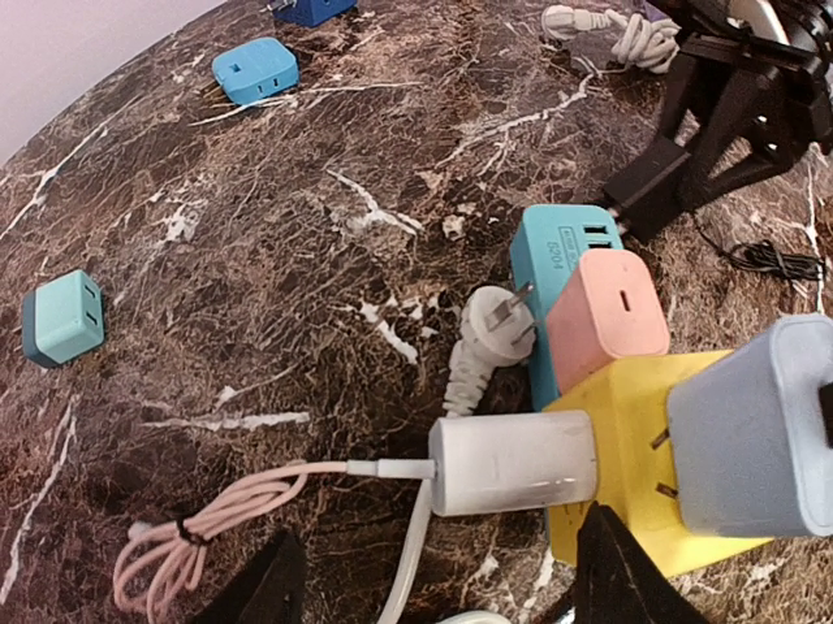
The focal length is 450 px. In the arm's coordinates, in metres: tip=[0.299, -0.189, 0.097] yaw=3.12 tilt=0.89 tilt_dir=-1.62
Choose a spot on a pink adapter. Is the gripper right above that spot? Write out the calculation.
Pink adapter: pixel (605, 317)
Spot straight below the gripper: (410, 539)
Offset right in the picture ≈ 0.063 m
Offset up in the picture ≈ 0.064 m
Picture right, in the arm's axes = (cos(yaw), sin(yaw)) = (cos(3.12), sin(3.12)) = (-1.000, 0.022)
Picture up, in the arm's axes = (-sin(yaw), cos(yaw)) = (-0.022, -1.000)
Move = offset right × picture right + offset up × picture up = 0.063 × (-1.000, 0.022) + 0.064 × (-0.022, -1.000) = (-0.064, -0.063) m
Target = tip + move = (0.299, -0.189) + (-0.064, -0.063) = (0.235, -0.252) m
Length of the move = √((-0.064)² + (-0.063)²) = 0.090 m
Lined up (within 0.02 m)? 0.090 ≥ 0.02, so no
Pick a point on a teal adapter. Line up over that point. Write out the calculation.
Teal adapter: pixel (65, 311)
Spot straight below the gripper: (410, 539)
Offset right in the picture ≈ -0.177 m
Offset up in the picture ≈ 0.094 m
Picture right, in the arm's axes = (cos(yaw), sin(yaw)) = (cos(3.12), sin(3.12)) = (-1.000, 0.022)
Picture up, in the arm's axes = (-sin(yaw), cos(yaw)) = (-0.022, -1.000)
Move = offset right × picture right + offset up × picture up = -0.177 × (-1.000, 0.022) + 0.094 × (-0.022, -1.000) = (0.175, -0.098) m
Target = tip + move = (0.299, -0.189) + (0.175, -0.098) = (0.474, -0.287) m
Length of the move = √(0.175² + (-0.098)²) = 0.201 m
Lined up before the move (within 0.02 m)? 0.201 ≥ 0.02, so no
